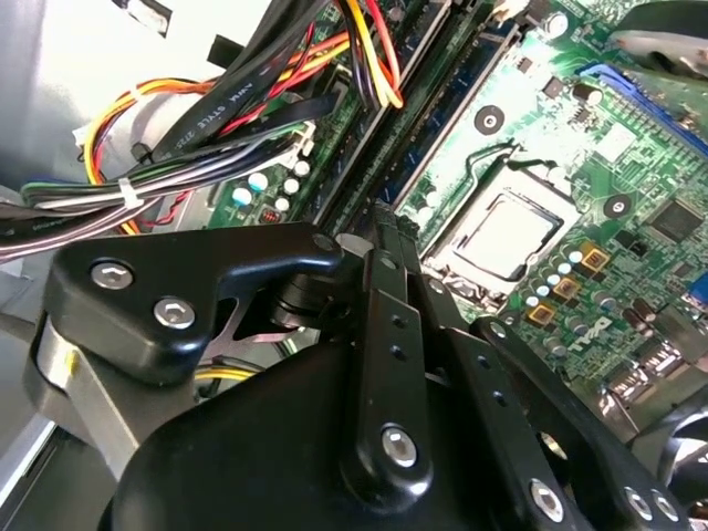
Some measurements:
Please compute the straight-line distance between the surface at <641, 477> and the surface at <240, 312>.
0.089 m
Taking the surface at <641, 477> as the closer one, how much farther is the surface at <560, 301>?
0.135 m
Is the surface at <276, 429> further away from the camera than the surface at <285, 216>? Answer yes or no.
no
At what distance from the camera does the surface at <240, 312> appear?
0.099 m
